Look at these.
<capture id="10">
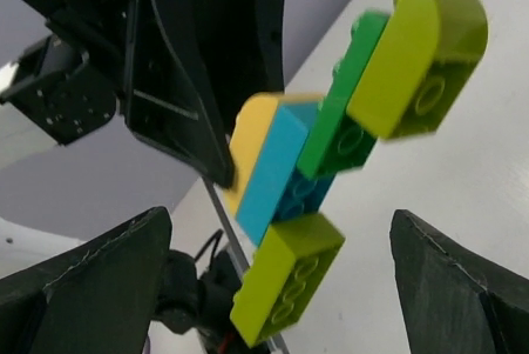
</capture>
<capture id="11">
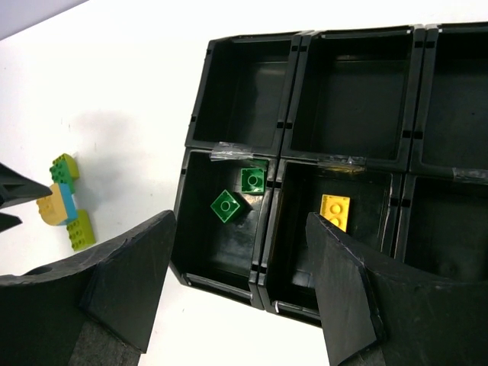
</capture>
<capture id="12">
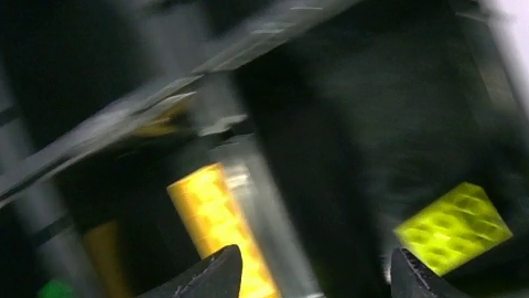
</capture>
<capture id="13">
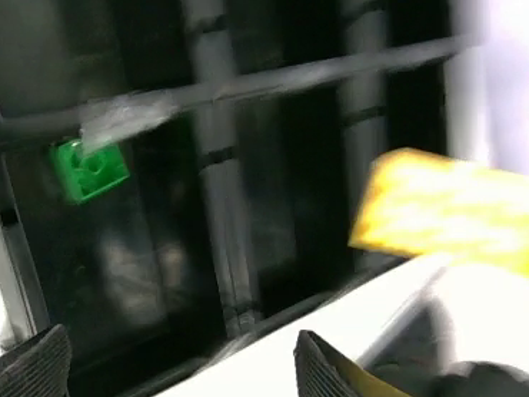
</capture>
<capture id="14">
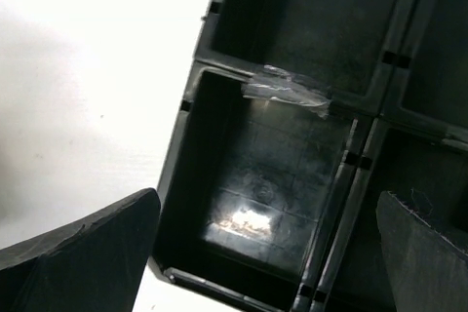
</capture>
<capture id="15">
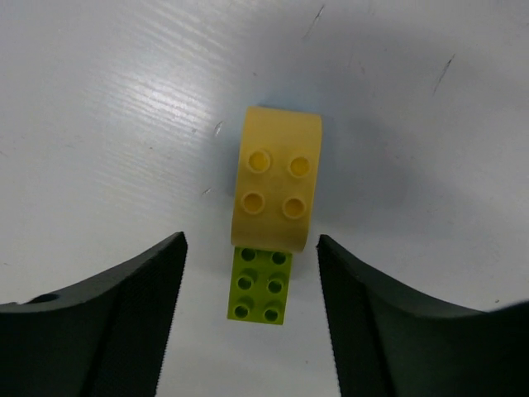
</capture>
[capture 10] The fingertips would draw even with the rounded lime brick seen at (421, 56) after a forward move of 23 mm.
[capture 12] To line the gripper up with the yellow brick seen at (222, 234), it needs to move 64 mm left.
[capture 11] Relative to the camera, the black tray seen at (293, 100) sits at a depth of 319 mm.
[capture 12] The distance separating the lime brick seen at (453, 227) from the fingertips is 113 mm.
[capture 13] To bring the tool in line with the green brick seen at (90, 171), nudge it left.
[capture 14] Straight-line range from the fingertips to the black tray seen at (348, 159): 99 mm.
